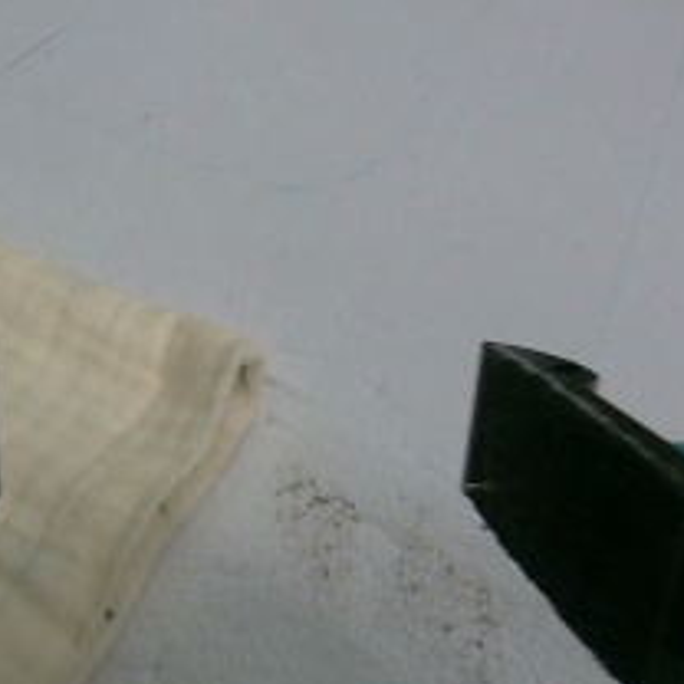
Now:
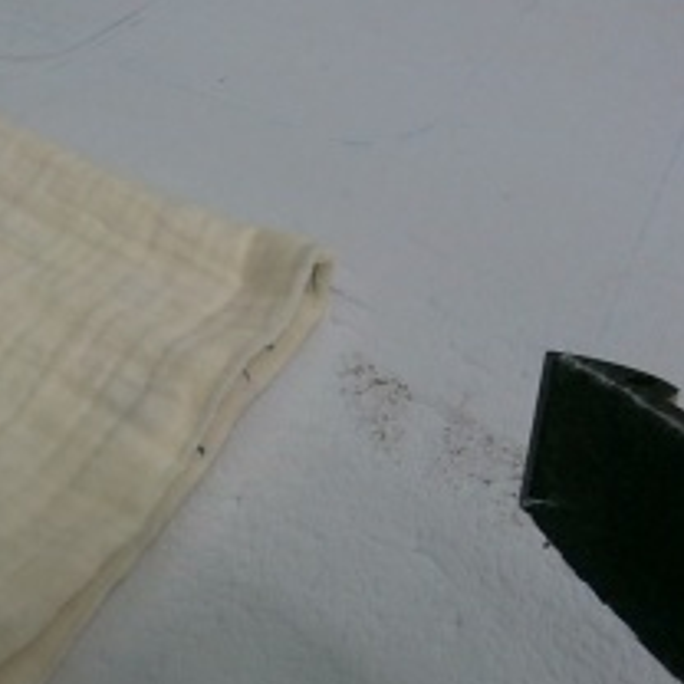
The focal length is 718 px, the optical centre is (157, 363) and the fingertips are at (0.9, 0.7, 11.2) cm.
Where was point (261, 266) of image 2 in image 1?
[181, 366]
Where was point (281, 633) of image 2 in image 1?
out of view
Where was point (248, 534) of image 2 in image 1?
out of view
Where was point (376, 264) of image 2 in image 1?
[316, 343]
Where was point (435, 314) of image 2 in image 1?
[385, 405]
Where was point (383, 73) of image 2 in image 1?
[323, 101]
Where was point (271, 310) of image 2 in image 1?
[189, 431]
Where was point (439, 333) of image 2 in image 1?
[389, 430]
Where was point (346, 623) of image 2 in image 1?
out of view
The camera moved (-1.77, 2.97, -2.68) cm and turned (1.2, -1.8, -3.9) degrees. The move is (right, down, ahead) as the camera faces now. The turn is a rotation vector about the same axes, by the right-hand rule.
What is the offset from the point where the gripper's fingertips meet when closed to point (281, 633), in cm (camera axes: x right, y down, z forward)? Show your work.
Match in image 1: out of view, so can't triangulate
Depth by eye ≈ 13.6 cm
Right of the camera = (x - centre x) · depth / focal length = (281 - 157) · 13.6 / 718 = 2.3 cm
Down from the camera = (y - centre y) · depth / focal length = (633 - 363) · 13.6 / 718 = 5.1 cm
Offset = (right, down, depth) - fingertips = (2.3, 5.1, 13.6) - (0.9, 0.7, 11.2) = (1.4, 4.4, 2.4) cm
Between the fingers? no
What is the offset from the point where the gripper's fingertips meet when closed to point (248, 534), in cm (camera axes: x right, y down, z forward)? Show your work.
Match in image 1: out of view, so can't triangulate
Depth by eye ≈ 14.9 cm
Right of the camera = (x - centre x) · depth / focal length = (248 - 157) · 14.9 / 718 = 1.9 cm
Down from the camera = (y - centre y) · depth / focal length = (534 - 363) · 14.9 / 718 = 3.5 cm
Offset = (right, down, depth) - fingertips = (1.9, 3.5, 14.9) - (0.9, 0.7, 11.2) = (1.0, 2.8, 3.7) cm
Between the fingers? no
